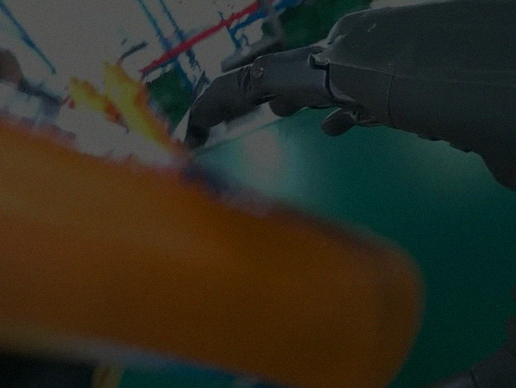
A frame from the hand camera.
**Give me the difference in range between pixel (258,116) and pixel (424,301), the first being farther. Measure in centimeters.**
approximately 55.4 cm

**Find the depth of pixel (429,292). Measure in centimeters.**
approximately 29.8 cm

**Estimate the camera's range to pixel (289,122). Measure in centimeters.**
approximately 74.0 cm

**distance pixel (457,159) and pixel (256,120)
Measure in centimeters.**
approximately 50.7 cm

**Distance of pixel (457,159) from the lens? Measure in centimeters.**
approximately 41.6 cm

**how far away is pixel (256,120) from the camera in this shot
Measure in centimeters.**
approximately 83.6 cm

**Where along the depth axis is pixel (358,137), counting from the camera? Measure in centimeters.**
approximately 56.1 cm

